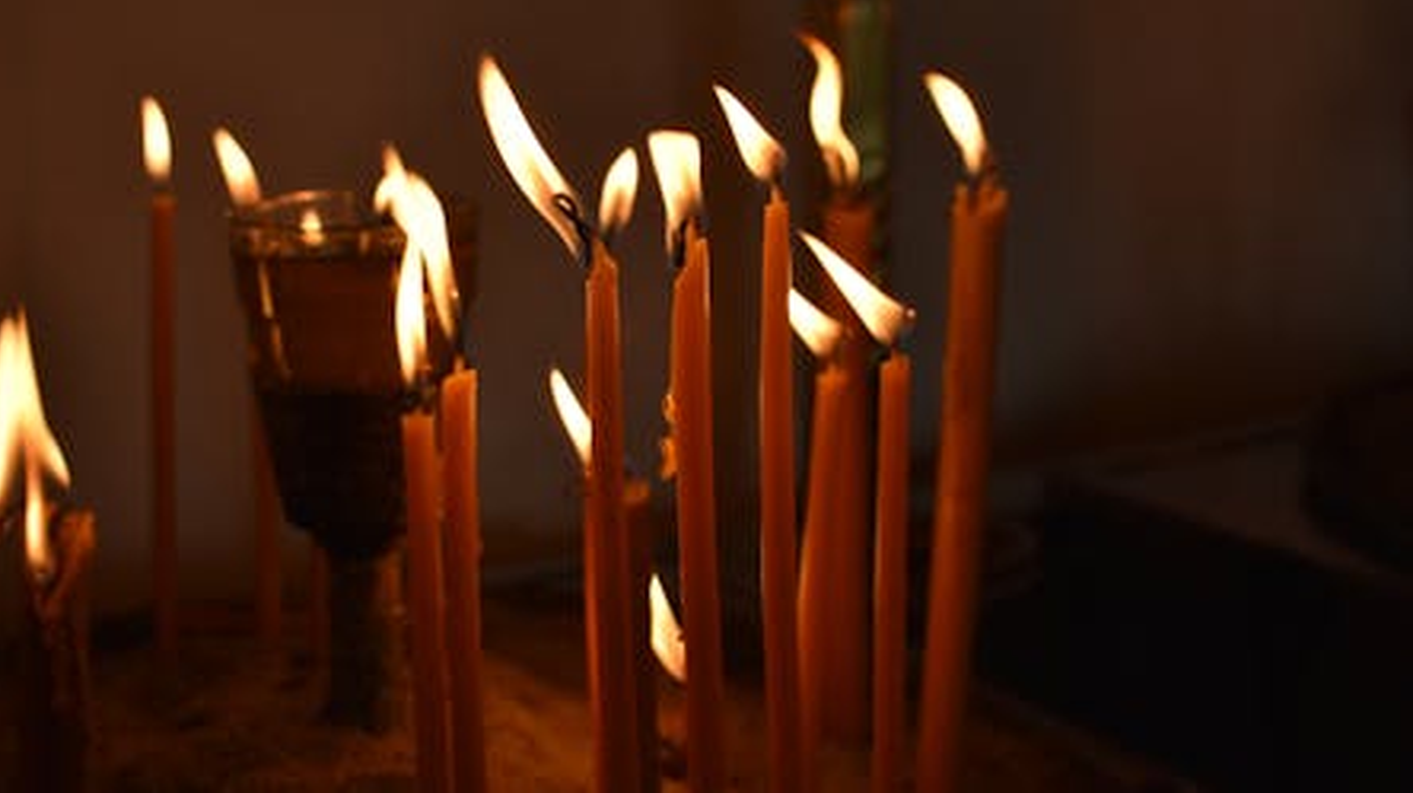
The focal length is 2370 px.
Query: How far is the glass candle holder at pixel (338, 409) from where the picture was taken? Tell me briefly.
Result: Somewhere near 61.8 cm.
Query: Calculate the distance from the glass candle holder at pixel (338, 409) to the tall thin candle at pixel (603, 415). Tell me briefly.
Result: approx 11.7 cm
Query: Where along the depth axis is the tall thin candle at pixel (603, 415), counting from the camera? Tell me briefly.
Result: I'd estimate 52.4 cm.
Query: Check which of the spot at (182, 46) and the candle flame at pixel (23, 441) is farther from the camera. Tell me briefly.
Result: The spot at (182, 46) is deeper.
Query: What is the true 3D distance from the spot at (1169, 527) to the candle flame at pixel (23, 441)? Tell me briefly.
Result: 45.4 cm
Query: Can you tell how far the spot at (1169, 527) is from the camera? Tell me briefly.
Result: I'd estimate 84.8 cm.
Query: Report the point-to-point distance between the spot at (313, 106) and the spot at (182, 46). Tell me briefly.
Result: I'd say 4.8 cm.
